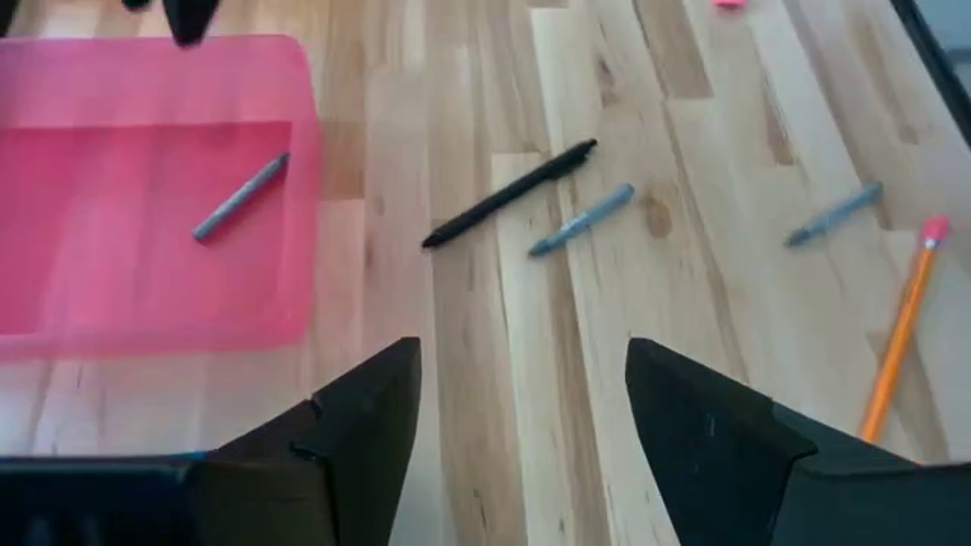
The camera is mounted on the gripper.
L/R of the orange pencil w.r.t. gripper:
right
fingers to the orange pencil forward along the approach axis:
23.4 centimeters
